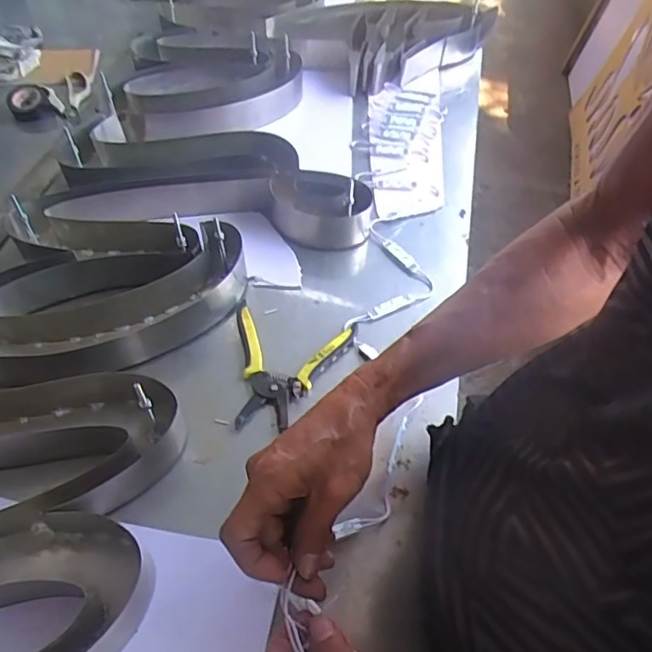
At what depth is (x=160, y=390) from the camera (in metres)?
0.541

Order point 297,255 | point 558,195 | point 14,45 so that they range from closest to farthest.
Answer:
point 297,255, point 14,45, point 558,195

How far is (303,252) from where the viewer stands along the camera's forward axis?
70.6 centimetres

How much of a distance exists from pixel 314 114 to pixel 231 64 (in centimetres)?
15.2

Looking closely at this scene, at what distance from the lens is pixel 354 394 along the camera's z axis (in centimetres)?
37.7

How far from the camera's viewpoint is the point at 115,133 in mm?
791

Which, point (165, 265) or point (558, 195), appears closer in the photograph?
point (165, 265)

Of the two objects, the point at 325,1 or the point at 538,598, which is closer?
the point at 538,598

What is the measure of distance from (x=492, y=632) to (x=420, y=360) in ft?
0.560

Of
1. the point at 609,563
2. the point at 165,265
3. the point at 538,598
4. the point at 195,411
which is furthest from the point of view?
the point at 165,265

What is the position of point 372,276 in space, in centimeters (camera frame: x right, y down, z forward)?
(5.7, -6.0, 68.2)

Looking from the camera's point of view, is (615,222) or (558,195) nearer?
(615,222)

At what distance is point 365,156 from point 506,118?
67.09 inches

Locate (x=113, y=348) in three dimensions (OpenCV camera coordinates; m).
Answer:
(-0.217, 0.023, 0.569)

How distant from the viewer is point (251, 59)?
895 mm

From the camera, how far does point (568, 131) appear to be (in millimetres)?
2244

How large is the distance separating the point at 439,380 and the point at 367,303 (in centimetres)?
24.5

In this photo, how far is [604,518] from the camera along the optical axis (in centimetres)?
25.1

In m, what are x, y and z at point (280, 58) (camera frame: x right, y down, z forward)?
(-0.076, -0.442, 0.918)

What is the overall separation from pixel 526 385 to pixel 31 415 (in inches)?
18.32

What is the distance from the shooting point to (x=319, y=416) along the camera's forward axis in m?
0.373

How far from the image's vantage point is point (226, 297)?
62.8cm

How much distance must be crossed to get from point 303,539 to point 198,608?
16.2 centimetres
